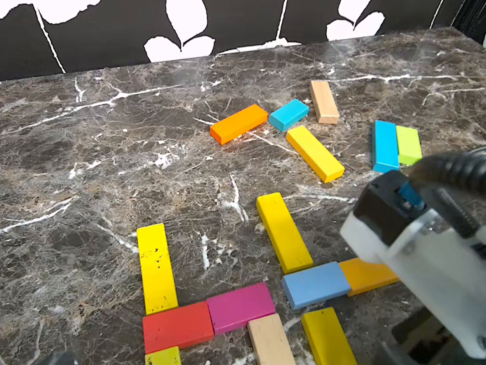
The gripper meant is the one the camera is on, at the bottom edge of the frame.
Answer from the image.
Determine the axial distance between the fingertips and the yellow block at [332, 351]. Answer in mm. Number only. 113
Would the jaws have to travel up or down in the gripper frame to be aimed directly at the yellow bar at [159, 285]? down
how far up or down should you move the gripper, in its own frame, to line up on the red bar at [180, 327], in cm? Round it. 14 down
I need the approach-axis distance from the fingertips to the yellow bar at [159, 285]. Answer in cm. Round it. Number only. 16
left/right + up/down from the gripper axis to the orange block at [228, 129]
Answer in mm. 13 right, then 43 down
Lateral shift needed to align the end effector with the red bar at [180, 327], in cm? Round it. 3 left
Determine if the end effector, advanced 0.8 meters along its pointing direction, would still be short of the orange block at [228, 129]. No
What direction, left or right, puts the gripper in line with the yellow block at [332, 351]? right
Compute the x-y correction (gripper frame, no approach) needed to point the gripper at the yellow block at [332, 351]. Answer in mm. 97 right, then 149 down
